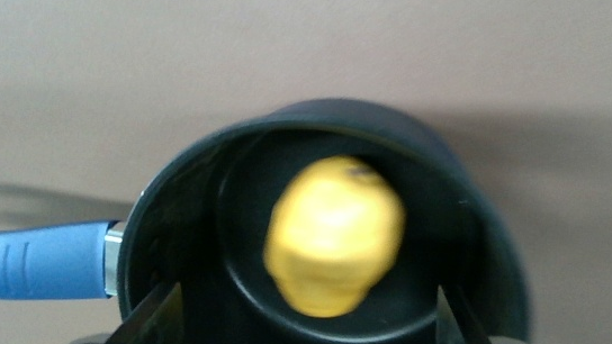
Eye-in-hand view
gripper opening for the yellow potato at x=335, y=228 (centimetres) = 7.5
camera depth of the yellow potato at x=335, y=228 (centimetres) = 19.9
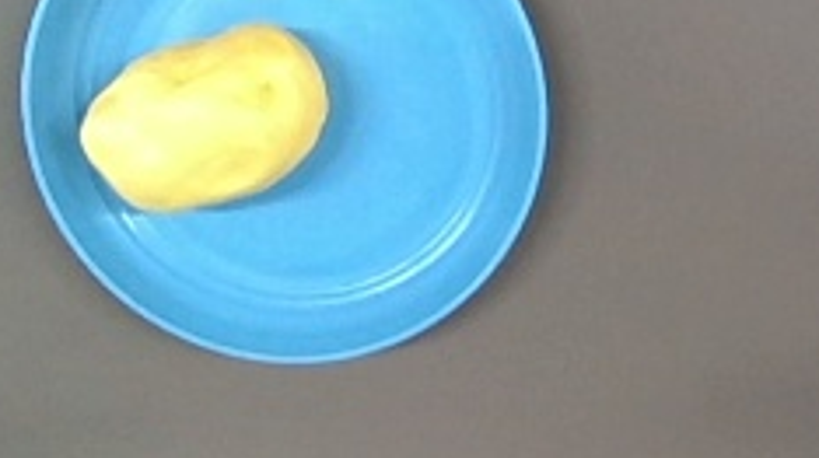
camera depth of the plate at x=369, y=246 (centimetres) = 54.8
